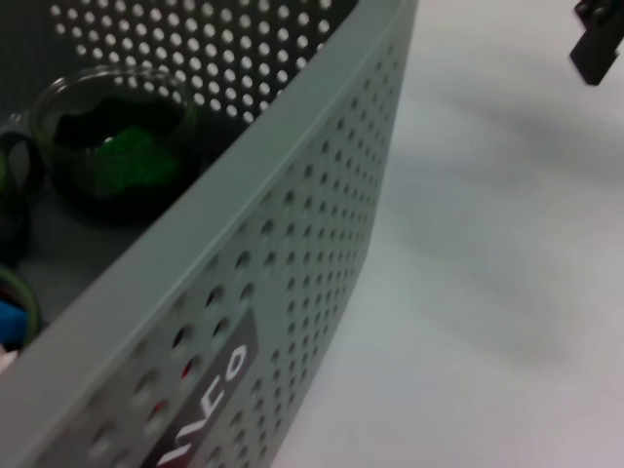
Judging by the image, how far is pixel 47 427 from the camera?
0.219 ft

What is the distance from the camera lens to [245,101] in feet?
0.983

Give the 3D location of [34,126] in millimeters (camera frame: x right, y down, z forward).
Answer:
(-121, -50, 268)

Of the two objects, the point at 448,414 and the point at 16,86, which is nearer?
the point at 448,414

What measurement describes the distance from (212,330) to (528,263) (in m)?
0.216

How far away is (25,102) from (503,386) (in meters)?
0.293

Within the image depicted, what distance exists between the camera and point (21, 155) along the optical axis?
1.019 feet

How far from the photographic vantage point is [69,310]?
0.250ft

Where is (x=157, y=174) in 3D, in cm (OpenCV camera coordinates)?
(-6.8, -2.9, 27.3)

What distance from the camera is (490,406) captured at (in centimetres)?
23.8

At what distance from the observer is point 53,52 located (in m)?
0.323

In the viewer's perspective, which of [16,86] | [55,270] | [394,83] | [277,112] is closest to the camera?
[277,112]

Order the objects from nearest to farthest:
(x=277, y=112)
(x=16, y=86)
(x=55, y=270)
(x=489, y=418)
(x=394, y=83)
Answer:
(x=277, y=112) → (x=394, y=83) → (x=489, y=418) → (x=55, y=270) → (x=16, y=86)

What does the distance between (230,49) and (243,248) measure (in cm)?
19.1

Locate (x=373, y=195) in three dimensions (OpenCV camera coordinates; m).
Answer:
(0.027, -0.017, 0.236)

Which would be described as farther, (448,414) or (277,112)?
(448,414)

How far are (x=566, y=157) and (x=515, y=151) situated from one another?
29 millimetres

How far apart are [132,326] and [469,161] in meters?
0.297

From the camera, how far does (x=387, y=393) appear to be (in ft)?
0.789

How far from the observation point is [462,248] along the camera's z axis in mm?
296

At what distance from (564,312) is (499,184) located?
8.7cm

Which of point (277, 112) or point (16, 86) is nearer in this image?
point (277, 112)

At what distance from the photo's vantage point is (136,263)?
0.269ft
